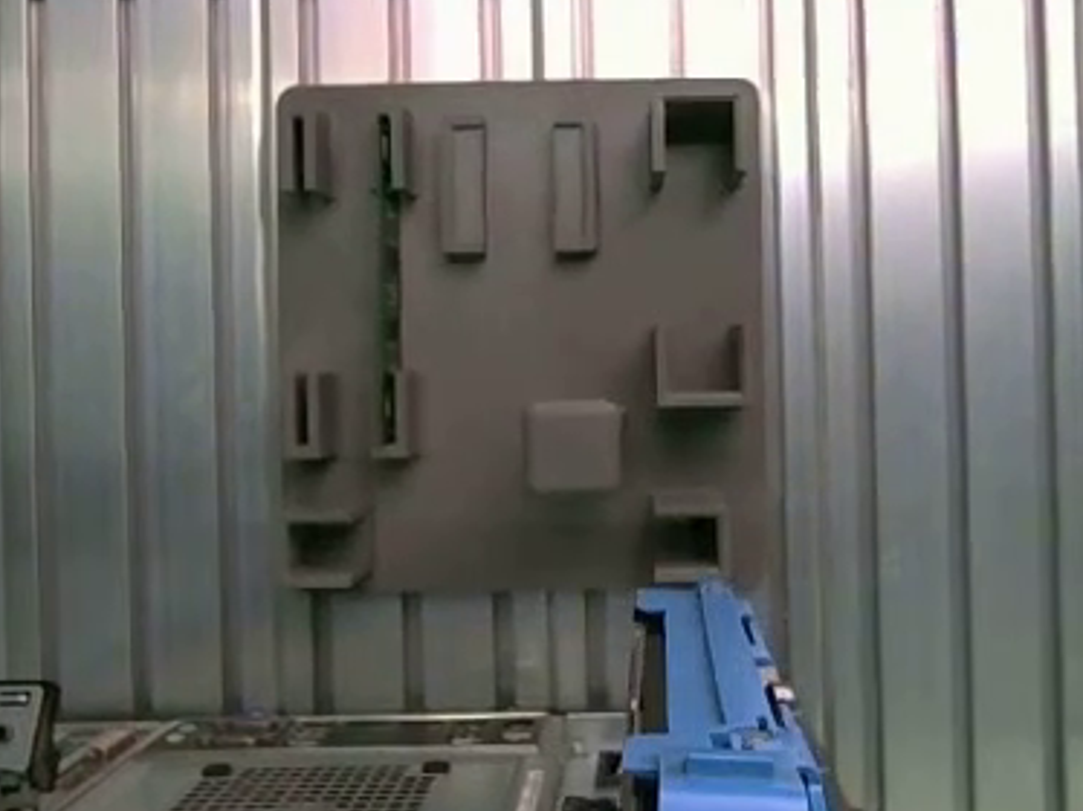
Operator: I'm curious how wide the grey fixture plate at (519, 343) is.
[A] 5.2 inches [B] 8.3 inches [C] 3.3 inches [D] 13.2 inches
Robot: B
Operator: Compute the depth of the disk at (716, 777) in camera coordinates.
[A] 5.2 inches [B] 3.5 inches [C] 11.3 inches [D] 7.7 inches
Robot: A
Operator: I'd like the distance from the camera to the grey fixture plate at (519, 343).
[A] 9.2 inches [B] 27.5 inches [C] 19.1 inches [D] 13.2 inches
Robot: C
